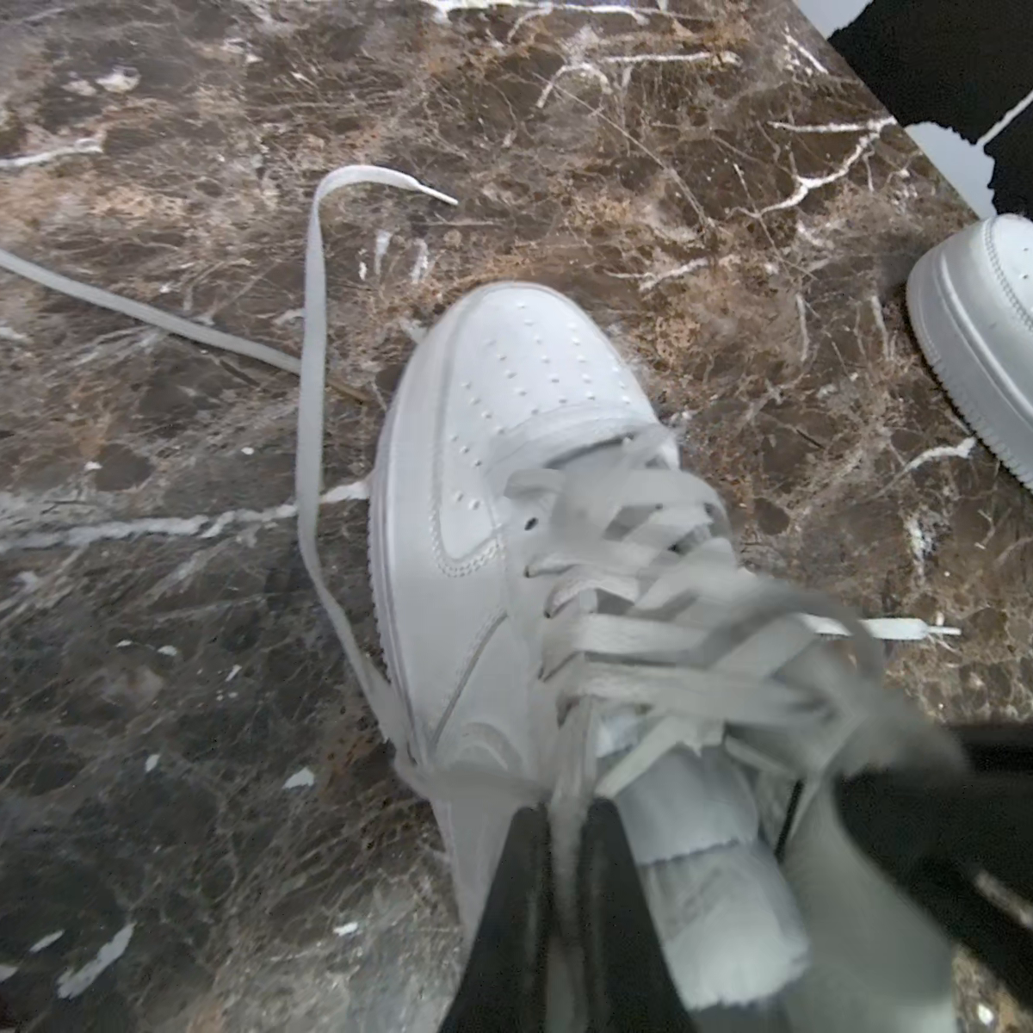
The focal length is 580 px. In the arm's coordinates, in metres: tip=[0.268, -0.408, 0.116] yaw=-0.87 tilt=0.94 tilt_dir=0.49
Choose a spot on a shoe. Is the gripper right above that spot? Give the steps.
Shoe: at (509, 421)
Going straight down, the gripper lands at: (463, 813)
Error right in the image ~ -0.002 m
Error up in the image ~ 0.096 m
Image right, in the arm's axes = (cos(yaw), sin(yaw)) = (cos(-0.87), sin(-0.87)) = (0.645, -0.764)
Image up, in the arm's axes = (-sin(yaw), cos(yaw)) = (0.764, 0.645)
Move = error right * image right + error up * image up = -0.002 * (0.645, -0.764) + 0.096 * (0.764, 0.645) = (0.072, 0.063) m
Target = tip + move = (0.268, -0.408) + (0.072, 0.063) = (0.340, -0.345) m
Distance to move = sqrt(0.072**2 + 0.063**2) = 0.096 m
Lined up (within 0.02 m)? 0.096 >= 0.02, so no
